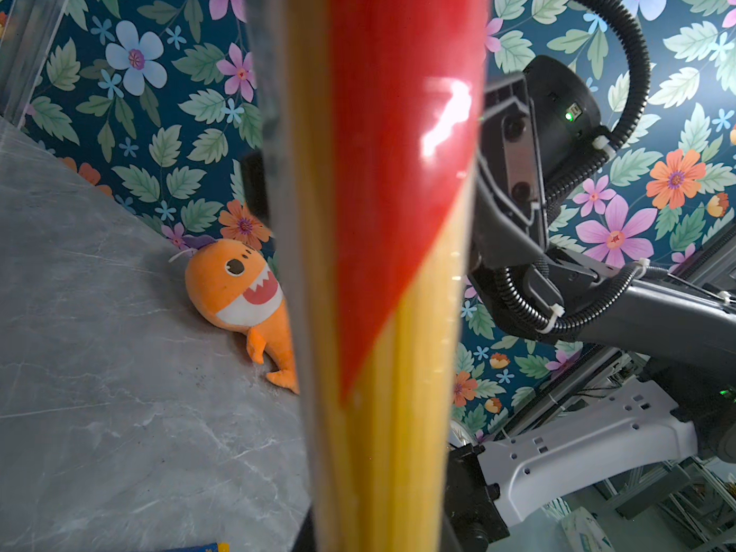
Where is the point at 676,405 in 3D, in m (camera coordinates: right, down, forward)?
(0.281, 0.110, 0.311)

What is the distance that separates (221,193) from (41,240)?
0.246 m

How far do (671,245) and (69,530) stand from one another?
84.6 centimetres

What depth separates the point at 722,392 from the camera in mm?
286

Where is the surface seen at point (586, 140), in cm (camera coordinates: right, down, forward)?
(13.0, -7.5, 20.8)

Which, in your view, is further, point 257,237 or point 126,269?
point 257,237

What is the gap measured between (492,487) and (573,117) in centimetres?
32.6

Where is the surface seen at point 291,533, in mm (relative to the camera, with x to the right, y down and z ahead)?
(-76, 243, 354)

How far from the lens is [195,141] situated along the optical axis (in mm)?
576

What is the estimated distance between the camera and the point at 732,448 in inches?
11.10

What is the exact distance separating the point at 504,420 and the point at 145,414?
2.142ft

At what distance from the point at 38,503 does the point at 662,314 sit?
46.6 centimetres

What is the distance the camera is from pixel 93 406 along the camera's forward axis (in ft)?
1.057

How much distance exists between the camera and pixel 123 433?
1.055 ft

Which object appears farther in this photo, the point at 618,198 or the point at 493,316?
the point at 618,198

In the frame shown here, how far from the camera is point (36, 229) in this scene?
418 millimetres

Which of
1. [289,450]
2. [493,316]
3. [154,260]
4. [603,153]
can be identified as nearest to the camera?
[603,153]

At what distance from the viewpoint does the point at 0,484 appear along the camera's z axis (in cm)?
24.7

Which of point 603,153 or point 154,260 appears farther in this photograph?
point 154,260

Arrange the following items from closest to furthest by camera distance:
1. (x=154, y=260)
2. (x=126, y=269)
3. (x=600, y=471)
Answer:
(x=600, y=471) < (x=126, y=269) < (x=154, y=260)

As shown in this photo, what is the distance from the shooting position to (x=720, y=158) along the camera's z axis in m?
0.547

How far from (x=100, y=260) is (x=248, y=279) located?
0.177 m

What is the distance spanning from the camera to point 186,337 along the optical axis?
0.448 metres
